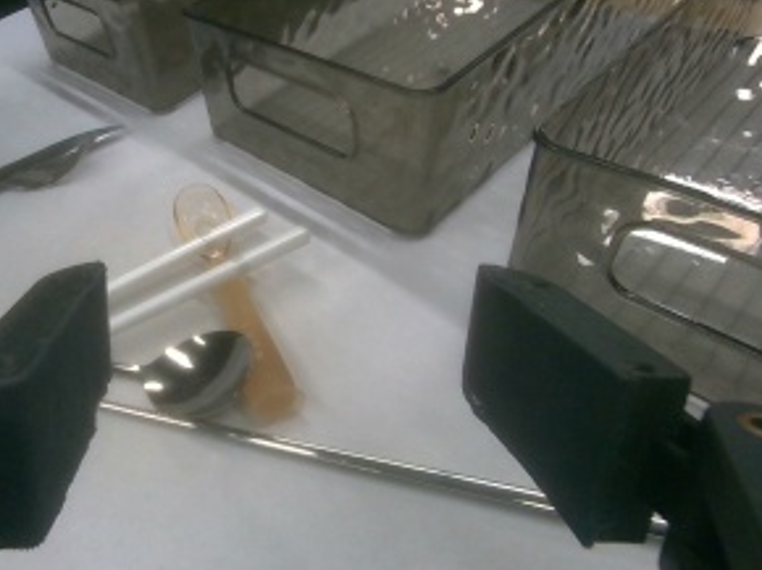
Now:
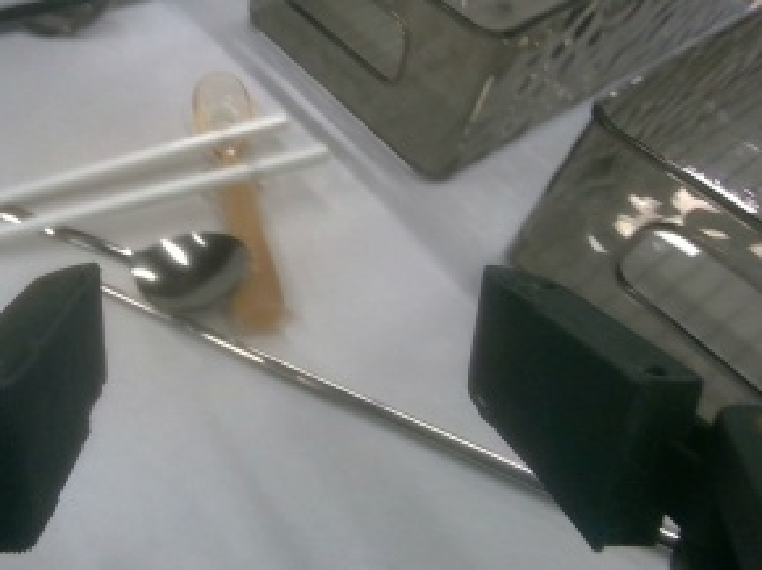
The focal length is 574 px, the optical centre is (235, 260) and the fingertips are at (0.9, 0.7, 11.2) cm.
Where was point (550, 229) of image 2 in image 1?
[539, 258]
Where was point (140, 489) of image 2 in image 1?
out of view
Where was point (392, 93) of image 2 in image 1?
[355, 167]
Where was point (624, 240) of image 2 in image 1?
[605, 248]
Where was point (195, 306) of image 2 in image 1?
[207, 404]
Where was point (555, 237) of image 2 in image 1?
[546, 264]
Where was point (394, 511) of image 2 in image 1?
out of view
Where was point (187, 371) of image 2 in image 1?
[213, 473]
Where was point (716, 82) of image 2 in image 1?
[651, 90]
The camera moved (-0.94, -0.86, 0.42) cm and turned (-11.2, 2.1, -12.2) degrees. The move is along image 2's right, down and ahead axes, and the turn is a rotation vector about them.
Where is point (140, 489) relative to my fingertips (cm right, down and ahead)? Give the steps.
Match in image 1: out of view, so can't triangulate
Estimated depth: about 18.3 cm
Right of the camera = (x - centre x) * depth / focal length = (140 - 235) * 18.3 / 574 = -3.0 cm
Down from the camera = (y - centre y) * depth / focal length = (489 - 260) * 18.3 / 574 = 7.3 cm
Offset = (right, down, depth) - fingertips = (-3.0, 7.3, 18.3) - (0.9, 0.7, 11.2) = (-3.9, 6.6, 7.1) cm
Would the fingertips close on that exact spot? no
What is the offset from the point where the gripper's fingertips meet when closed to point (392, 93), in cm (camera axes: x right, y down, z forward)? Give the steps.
Match in image 1: (355, 167)
Lens distortion: small
Corrected for the turn = (355, 167) rotated by (11.2, -2.1, 12.2) degrees = (368, 76)
Shift in x = 368 - 392 = -24 px
Pixels from centre = 368 - 235 = 133 px
Depth = (focal length * move right - pixels from centre * move ahead) / shift = (574 * (-0.94) - 133 * 0.42) / (-24) = (-539.56 - 55.86) / (-24) = -595.42 / (-24) = 24.8 cm
Right of the camera = (x - centre x) * depth / focal length = (392 - 235) * 24.8 / 574 = 6.8 cm
Down from the camera = (y - centre y) * depth / focal length = (93 - 260) * 24.8 / 574 = -7.2 cm
Offset = (right, down, depth) - fingertips = (6.8, -7.2, 24.8) - (0.9, 0.7, 11.2) = (5.9, -7.9, 13.6) cm
Would the fingertips close on that exact spot? no
